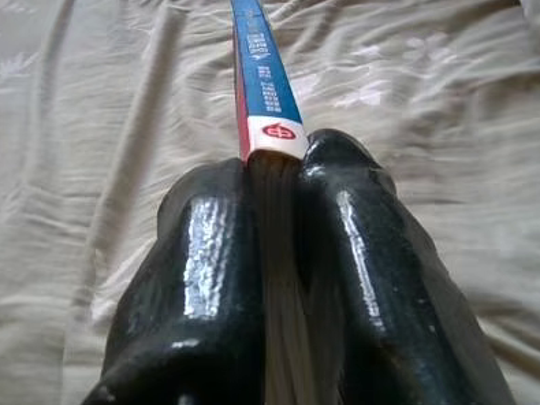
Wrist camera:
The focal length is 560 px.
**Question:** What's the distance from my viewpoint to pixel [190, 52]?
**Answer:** 0.591 m

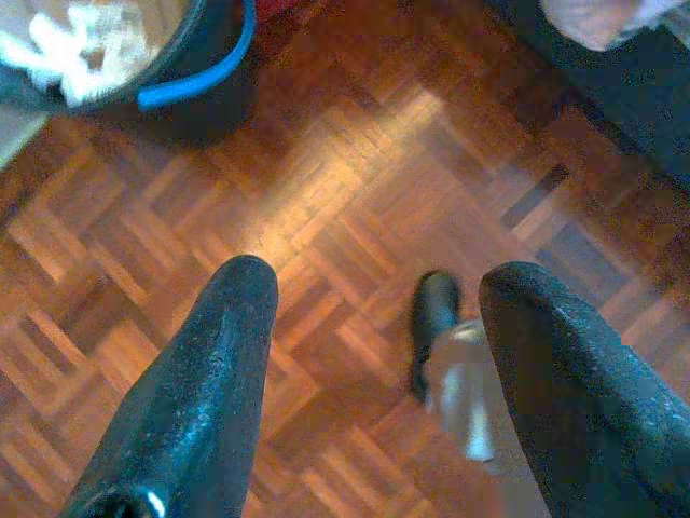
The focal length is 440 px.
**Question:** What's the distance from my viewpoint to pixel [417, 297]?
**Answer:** 0.666 m

